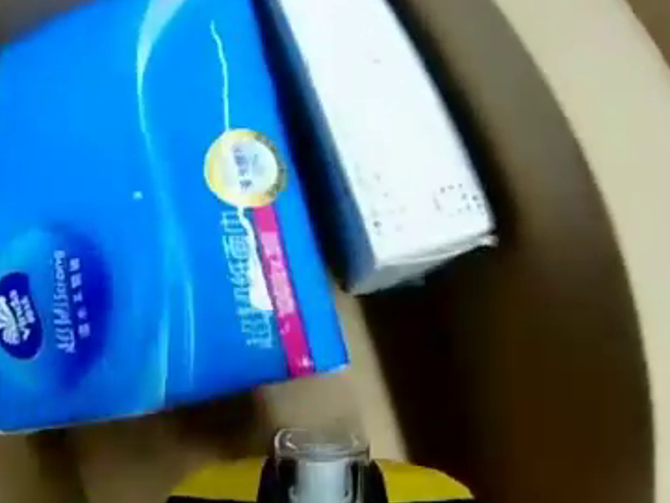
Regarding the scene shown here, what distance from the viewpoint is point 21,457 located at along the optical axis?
0.263 ft

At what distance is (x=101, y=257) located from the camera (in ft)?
0.232

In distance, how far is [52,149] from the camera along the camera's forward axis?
0.249ft

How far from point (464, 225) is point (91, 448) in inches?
5.57

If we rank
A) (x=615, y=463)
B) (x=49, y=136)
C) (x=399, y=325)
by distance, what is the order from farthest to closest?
(x=399, y=325)
(x=49, y=136)
(x=615, y=463)

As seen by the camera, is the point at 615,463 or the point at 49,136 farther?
the point at 49,136

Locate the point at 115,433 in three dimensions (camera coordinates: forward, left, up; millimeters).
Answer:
(112, 77, -63)

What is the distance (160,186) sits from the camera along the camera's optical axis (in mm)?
76

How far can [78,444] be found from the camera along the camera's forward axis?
109mm

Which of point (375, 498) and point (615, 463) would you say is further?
point (375, 498)

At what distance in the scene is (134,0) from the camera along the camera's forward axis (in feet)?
0.299

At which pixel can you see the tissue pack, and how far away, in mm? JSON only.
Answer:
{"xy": [147, 271], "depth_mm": 71}

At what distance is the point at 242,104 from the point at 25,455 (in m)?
0.125

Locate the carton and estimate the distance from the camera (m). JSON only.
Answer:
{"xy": [372, 103], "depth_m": 0.079}

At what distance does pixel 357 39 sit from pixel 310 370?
75 mm

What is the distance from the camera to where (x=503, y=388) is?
0.093 m

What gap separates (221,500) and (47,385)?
47 millimetres

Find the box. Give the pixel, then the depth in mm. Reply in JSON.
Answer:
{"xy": [555, 281], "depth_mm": 67}

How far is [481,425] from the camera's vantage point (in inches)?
4.33

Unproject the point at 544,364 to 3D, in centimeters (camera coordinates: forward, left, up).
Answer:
(7.5, -4.7, -2.4)
